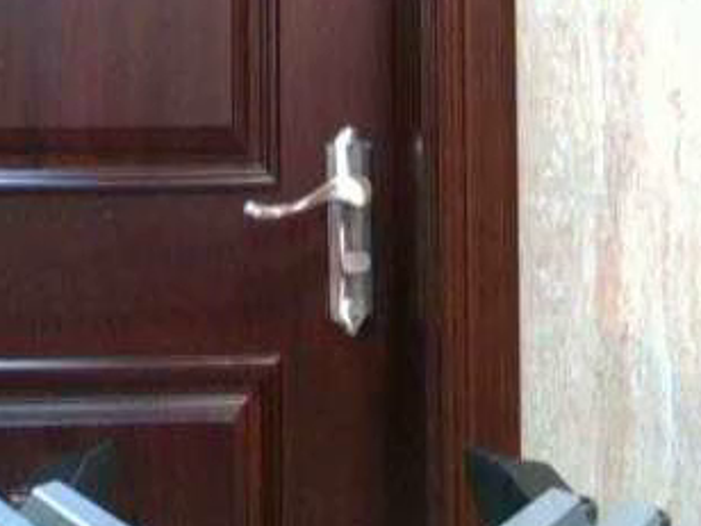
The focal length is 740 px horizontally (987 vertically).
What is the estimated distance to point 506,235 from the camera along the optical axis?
62.8 centimetres

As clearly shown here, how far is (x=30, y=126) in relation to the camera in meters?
0.671

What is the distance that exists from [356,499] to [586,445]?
0.210 meters

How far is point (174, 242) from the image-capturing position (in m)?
0.694

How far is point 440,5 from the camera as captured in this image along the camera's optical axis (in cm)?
63.0

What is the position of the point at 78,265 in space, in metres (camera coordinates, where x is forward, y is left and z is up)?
(0.678, 0.259, -0.001)

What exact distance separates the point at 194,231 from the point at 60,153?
14.0 centimetres

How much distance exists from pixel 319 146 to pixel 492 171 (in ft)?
0.570

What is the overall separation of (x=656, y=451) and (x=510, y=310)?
163 millimetres

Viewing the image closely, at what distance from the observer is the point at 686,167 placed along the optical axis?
67.4 cm

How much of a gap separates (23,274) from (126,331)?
0.105 metres

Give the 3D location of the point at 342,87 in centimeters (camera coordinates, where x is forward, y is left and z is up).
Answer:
(71.9, 1.0, 12.9)

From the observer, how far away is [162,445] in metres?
0.695

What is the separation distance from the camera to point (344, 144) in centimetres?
71.3

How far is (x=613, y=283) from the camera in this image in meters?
0.664

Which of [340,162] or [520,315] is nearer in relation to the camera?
[520,315]

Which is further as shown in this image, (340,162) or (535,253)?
(340,162)

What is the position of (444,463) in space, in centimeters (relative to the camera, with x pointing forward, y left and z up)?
(63.4, -7.5, -12.3)

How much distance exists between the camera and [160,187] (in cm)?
69.1

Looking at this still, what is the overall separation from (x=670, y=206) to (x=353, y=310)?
0.282 metres

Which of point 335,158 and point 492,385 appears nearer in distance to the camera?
point 492,385
